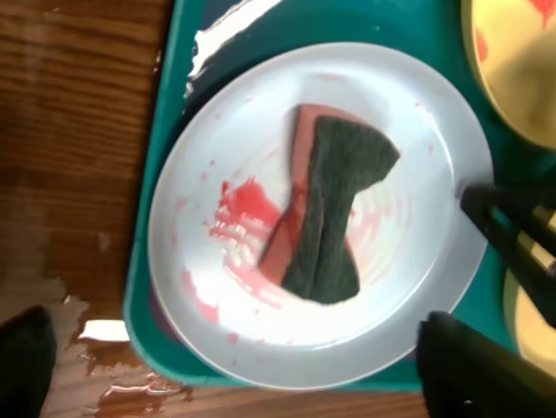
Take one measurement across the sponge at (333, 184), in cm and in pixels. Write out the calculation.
Actual size ≈ 9.3 cm
Endpoints: (300, 297), (354, 117)
Size in pixels = √((354 - 300)² + (297 - 117)²) = 188 px
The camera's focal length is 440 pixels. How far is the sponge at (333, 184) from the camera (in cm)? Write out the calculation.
Distance = focal length × actual size / size in pixels = 440 × 9.3 / 188 = 21.8 cm
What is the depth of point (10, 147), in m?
0.202
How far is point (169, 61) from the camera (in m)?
0.203
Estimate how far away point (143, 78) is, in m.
0.209
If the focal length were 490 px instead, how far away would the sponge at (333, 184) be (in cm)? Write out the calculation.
Distance = focal length × actual size / size in pixels = 490 × 9.3 / 188 = 24.2 cm
